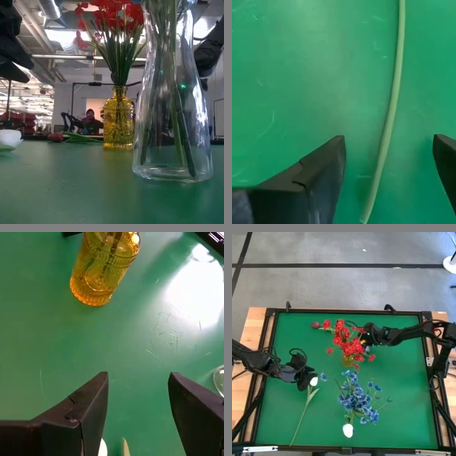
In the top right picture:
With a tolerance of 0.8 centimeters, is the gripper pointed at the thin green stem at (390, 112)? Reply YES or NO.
NO
